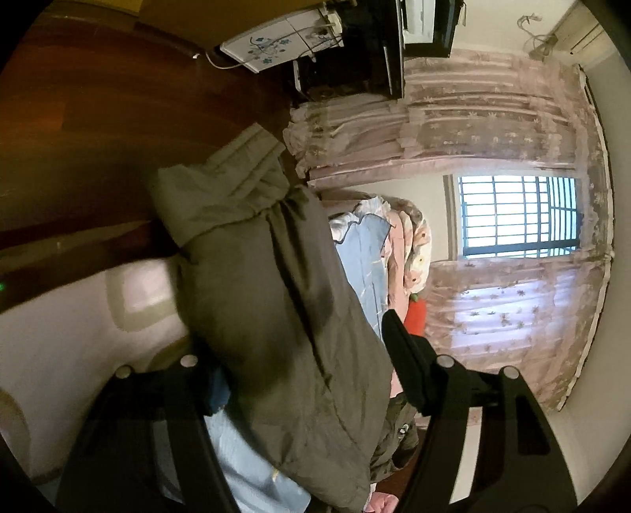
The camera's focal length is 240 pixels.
<question>Tell me the distance from the viewpoint to the spot at (460, 73). Round it. Write numbers in words.</question>
<answer>One hundred six centimetres.</answer>
<question>Tell me the distance from the viewpoint to the spot at (364, 386). Round it. Write numbers in words.</question>
<answer>Fifteen centimetres.</answer>
<question>Tell me the distance from the viewpoint to the spot at (411, 366). Round it. Write numbers in words.</question>
<answer>Seven centimetres.</answer>
<question>Tell me the distance from the viewpoint to the spot at (239, 127). Round it. Write numbers in words.</question>
<answer>Ninety-one centimetres.</answer>
